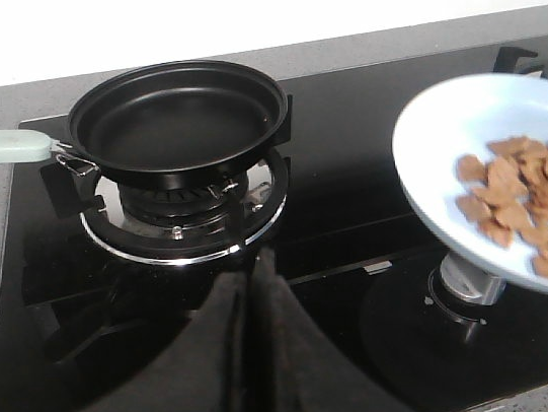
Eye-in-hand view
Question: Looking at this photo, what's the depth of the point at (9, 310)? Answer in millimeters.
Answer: Around 342mm

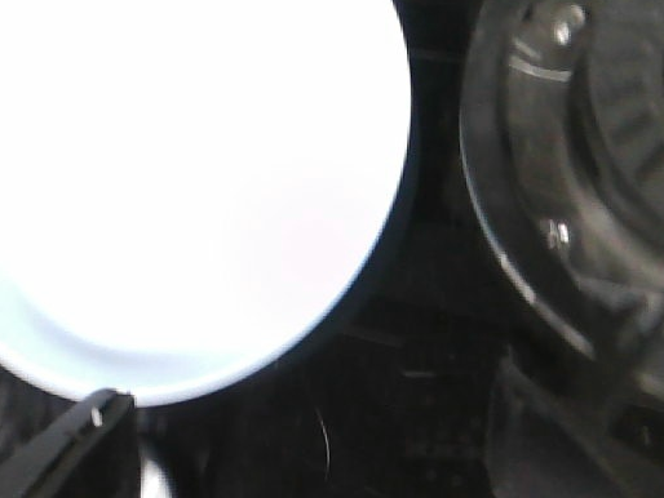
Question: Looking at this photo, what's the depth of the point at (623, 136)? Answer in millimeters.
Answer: Around 176mm

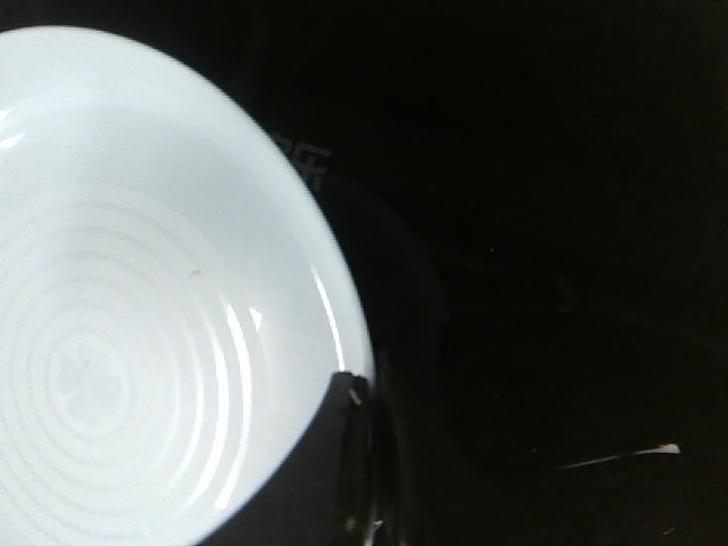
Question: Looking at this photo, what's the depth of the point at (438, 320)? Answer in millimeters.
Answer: Around 176mm

